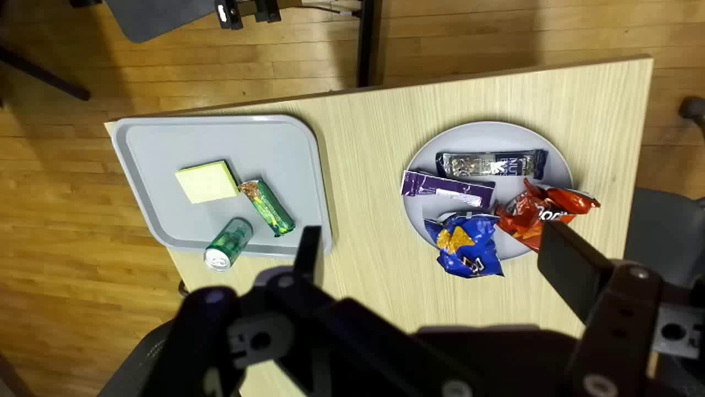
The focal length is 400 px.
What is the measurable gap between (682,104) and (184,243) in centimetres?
140.3

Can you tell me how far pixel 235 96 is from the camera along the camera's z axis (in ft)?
4.894

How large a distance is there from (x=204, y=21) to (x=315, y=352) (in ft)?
4.958

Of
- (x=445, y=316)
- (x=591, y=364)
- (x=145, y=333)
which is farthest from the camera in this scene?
(x=145, y=333)

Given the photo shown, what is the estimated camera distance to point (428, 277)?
785mm

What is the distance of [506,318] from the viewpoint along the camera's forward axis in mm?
795

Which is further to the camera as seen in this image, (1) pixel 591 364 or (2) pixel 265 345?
(2) pixel 265 345

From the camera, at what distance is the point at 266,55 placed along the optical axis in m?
1.385

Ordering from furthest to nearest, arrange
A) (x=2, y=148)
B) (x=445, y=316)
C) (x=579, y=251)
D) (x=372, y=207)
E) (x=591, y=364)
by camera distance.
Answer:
(x=2, y=148) > (x=445, y=316) > (x=372, y=207) > (x=579, y=251) > (x=591, y=364)

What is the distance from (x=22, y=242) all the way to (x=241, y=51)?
1.866 meters

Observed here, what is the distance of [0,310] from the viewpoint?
2.690 metres

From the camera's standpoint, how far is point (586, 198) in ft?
1.887

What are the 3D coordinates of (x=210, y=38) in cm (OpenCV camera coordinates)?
(-50.9, -54.0, 140.1)

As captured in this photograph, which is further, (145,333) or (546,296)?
(145,333)

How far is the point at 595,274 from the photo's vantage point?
120mm

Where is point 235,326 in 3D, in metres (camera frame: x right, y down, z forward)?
(-0.031, 0.034, 0.102)

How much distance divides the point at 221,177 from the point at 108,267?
1.860m

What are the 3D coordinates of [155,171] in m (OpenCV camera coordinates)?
(-0.401, -0.044, 0.804)

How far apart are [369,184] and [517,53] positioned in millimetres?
780

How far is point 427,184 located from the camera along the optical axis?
2.121 feet

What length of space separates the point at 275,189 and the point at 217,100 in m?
0.912

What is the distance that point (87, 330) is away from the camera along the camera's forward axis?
2.559m

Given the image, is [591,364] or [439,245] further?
[439,245]
